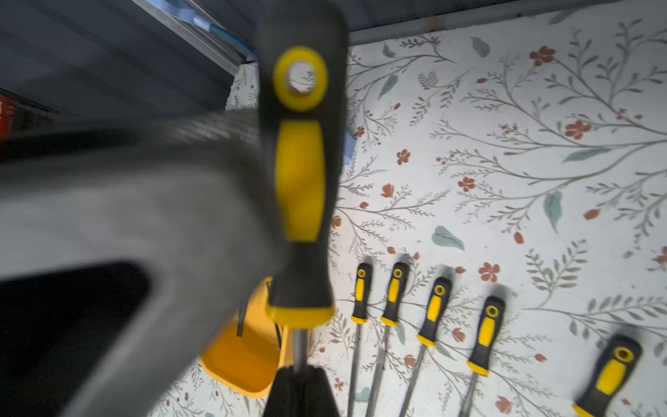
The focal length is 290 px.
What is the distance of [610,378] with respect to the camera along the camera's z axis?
0.742ft

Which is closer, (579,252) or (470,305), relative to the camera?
(579,252)

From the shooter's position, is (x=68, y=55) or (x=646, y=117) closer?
(x=646, y=117)

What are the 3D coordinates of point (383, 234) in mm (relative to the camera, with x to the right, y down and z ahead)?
(56, 29, 350)

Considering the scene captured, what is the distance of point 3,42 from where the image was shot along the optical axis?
35.7 cm

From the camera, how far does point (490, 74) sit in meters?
0.329

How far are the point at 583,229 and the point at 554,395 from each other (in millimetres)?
125

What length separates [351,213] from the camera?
379 millimetres

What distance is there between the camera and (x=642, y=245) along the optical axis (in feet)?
0.788

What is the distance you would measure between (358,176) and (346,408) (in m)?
0.255

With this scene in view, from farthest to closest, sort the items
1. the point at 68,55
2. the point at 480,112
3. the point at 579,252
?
1. the point at 68,55
2. the point at 480,112
3. the point at 579,252

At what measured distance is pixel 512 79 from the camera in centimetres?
31.6

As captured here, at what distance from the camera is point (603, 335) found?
23.8 centimetres

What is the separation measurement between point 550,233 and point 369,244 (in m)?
0.168

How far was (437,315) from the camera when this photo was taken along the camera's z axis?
11.39 inches

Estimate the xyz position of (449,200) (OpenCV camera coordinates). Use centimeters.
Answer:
(11.9, -0.8, 32.0)

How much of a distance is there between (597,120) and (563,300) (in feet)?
0.472
